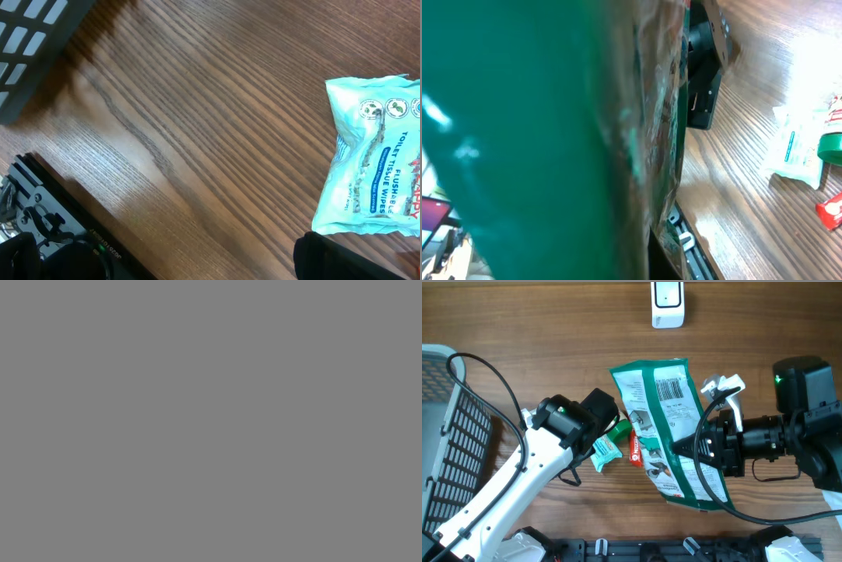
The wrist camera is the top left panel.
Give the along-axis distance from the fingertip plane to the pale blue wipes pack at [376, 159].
96 mm.

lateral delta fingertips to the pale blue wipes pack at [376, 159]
Right: 144 mm.

